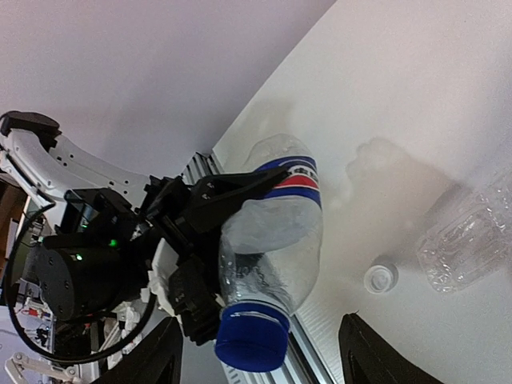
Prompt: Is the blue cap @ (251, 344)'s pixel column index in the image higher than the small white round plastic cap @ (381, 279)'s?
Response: no

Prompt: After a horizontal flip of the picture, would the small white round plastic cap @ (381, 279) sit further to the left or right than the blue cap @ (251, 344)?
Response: left

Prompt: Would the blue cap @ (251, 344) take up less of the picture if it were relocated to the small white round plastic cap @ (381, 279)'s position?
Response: yes

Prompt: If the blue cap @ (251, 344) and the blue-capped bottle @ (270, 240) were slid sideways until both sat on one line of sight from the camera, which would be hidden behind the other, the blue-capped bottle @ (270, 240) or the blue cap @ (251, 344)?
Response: the blue-capped bottle

